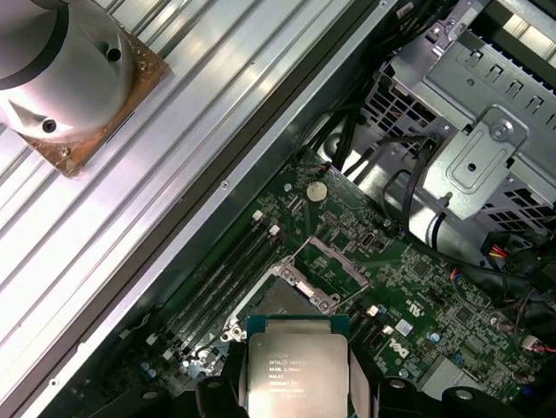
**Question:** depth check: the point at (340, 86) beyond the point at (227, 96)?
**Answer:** Nope.

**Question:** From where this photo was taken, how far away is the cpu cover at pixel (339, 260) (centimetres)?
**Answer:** 33.0 centimeters.

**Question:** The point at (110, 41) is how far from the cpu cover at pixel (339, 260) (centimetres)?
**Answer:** 30.8 centimeters.

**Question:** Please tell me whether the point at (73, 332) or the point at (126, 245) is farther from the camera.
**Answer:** The point at (126, 245).

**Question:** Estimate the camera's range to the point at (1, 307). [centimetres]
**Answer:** 35.4 centimeters.

